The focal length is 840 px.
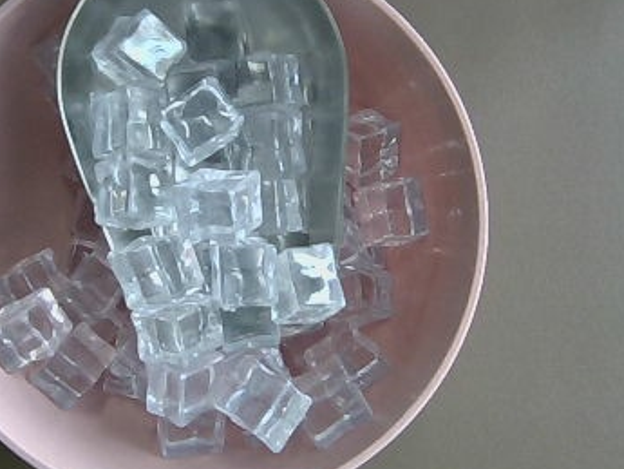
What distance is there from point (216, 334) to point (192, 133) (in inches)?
2.76

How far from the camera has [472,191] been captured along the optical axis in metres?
0.297

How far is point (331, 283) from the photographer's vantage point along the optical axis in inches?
11.32

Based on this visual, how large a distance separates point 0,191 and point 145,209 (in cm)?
7.8

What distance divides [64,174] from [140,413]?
0.107m

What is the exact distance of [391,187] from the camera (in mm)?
333

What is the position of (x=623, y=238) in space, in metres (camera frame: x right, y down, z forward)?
(0.141, 0.002, 0.398)

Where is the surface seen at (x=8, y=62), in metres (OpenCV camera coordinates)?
(-0.111, -0.063, 0.297)

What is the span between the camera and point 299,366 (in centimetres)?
33.2

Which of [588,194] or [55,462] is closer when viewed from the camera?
[55,462]

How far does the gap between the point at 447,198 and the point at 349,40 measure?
0.226 feet

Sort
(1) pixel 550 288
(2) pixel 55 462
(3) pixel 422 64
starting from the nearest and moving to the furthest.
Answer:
(2) pixel 55 462, (3) pixel 422 64, (1) pixel 550 288

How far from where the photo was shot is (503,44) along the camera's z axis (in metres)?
0.397

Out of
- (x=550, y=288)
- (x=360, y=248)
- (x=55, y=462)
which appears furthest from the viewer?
(x=550, y=288)

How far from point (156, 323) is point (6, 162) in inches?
3.79

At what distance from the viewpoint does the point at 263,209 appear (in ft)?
0.946

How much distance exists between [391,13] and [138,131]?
96 mm

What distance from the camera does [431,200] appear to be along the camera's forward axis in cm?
32.7

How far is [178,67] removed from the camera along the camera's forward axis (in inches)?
11.29

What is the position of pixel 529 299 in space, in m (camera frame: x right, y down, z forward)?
(0.098, 0.030, 0.392)

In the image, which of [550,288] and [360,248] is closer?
[360,248]

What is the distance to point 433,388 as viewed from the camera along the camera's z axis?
28.7cm
